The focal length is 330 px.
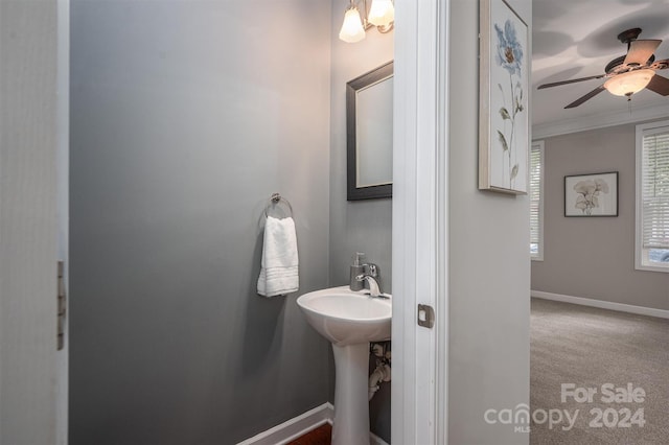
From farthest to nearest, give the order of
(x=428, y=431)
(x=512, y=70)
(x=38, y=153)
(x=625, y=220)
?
(x=625, y=220), (x=512, y=70), (x=428, y=431), (x=38, y=153)

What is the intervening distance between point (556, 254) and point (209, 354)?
16.4 feet

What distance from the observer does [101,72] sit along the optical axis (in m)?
1.24

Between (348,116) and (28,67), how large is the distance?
5.33ft

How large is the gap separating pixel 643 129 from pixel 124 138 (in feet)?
17.7

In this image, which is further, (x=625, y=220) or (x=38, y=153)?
(x=625, y=220)

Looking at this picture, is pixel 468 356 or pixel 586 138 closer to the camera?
pixel 468 356

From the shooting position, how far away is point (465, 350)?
3.33ft

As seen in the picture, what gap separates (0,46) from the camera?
31 centimetres

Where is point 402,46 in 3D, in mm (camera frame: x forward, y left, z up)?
(971, -201, 517)

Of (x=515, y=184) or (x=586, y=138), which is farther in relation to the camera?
(x=586, y=138)

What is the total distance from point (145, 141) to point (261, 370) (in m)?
1.21

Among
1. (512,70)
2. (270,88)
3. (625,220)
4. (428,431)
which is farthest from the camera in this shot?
(625,220)

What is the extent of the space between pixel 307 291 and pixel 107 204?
106cm

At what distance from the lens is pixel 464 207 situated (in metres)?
1.01

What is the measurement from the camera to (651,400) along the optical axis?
215 cm

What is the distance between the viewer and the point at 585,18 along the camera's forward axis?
7.66ft

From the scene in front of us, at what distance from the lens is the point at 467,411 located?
3.38 feet

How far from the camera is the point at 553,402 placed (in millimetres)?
2133

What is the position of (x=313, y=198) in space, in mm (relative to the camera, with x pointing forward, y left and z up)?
(1908, 124, 136)

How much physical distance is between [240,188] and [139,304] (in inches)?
25.9

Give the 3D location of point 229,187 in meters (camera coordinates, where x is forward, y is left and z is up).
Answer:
(1.57, 0.50, 0.17)

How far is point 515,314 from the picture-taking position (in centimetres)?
129
